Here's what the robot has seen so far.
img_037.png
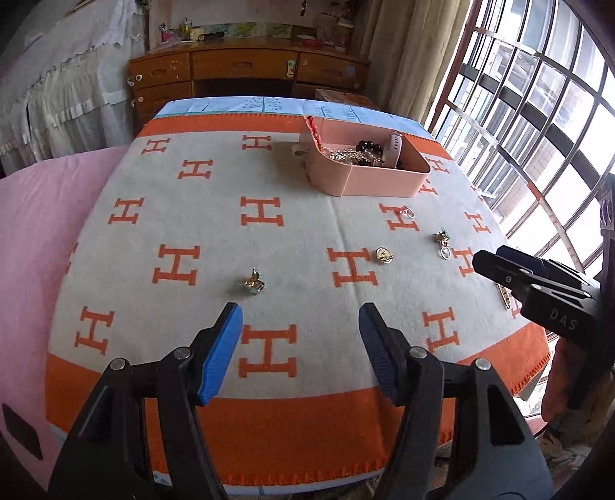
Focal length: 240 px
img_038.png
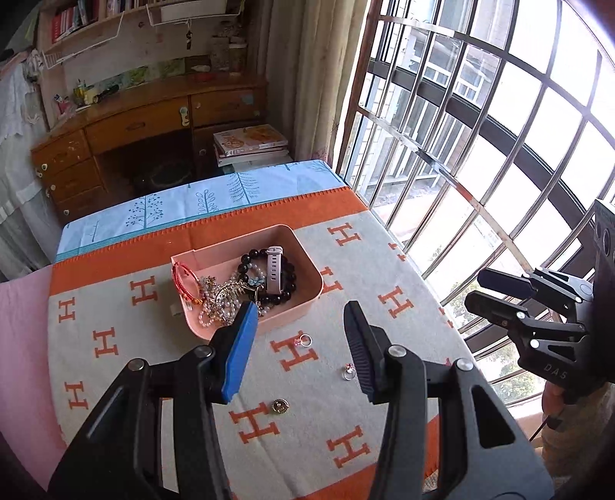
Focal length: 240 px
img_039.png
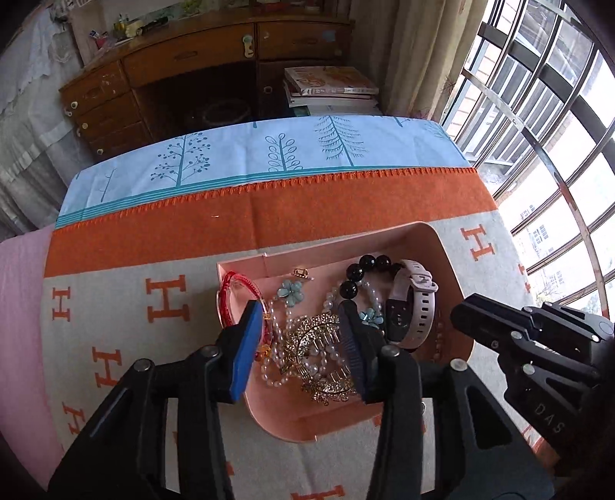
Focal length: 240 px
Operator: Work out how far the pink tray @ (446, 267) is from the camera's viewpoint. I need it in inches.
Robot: 7 inches.
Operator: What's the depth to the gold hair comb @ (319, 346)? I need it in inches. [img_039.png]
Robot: 7 inches.
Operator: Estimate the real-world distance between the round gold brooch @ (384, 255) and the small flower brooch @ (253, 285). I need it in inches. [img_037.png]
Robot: 5 inches.
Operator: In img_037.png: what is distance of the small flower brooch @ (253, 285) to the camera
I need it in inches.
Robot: 8 inches.
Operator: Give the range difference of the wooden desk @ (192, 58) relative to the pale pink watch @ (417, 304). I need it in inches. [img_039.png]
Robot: 17 inches.
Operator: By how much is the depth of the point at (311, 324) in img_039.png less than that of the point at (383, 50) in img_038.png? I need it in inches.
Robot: 18 inches.
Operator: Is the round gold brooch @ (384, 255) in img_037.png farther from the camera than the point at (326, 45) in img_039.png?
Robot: No.
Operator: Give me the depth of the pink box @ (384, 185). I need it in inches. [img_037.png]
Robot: 11 inches.
